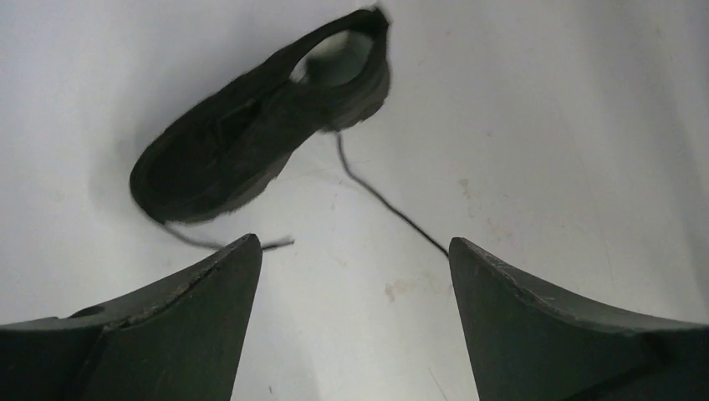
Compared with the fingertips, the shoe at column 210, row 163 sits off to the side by 121 mm to the left.
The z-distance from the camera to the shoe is 302 mm.
